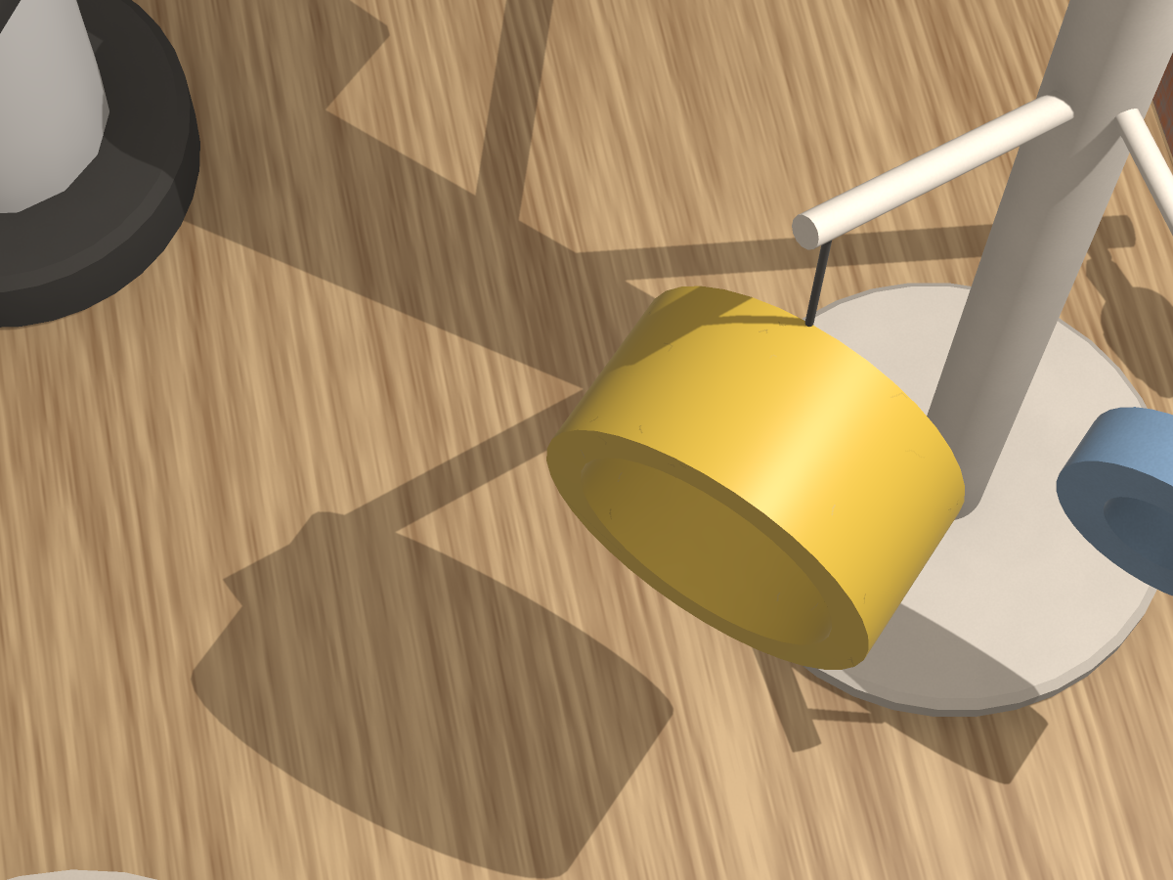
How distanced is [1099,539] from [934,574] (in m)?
0.15

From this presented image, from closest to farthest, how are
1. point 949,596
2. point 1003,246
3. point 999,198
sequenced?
1. point 1003,246
2. point 949,596
3. point 999,198

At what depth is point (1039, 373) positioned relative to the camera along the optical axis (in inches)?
32.95

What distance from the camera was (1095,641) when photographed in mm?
798

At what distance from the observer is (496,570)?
82.1 centimetres

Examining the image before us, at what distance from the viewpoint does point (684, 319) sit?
23.52 inches

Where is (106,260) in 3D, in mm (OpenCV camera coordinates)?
(-168, -63, 835)

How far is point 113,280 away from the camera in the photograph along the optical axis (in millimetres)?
849

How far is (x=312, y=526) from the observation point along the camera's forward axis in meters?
0.83

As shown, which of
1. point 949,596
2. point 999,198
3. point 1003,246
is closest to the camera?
point 1003,246

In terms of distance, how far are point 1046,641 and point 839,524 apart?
24.7 centimetres

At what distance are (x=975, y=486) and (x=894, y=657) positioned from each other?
0.206 ft

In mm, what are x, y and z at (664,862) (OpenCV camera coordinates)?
(25, 138, 781)

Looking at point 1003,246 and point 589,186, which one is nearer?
point 1003,246

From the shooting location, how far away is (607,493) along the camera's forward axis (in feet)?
2.09

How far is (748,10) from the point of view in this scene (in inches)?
35.92

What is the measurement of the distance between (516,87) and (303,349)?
5.22 inches

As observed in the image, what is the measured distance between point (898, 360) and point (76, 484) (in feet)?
0.95

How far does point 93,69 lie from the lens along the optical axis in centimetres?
82.3

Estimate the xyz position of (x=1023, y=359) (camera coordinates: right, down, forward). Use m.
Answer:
(0.128, -0.024, 0.698)
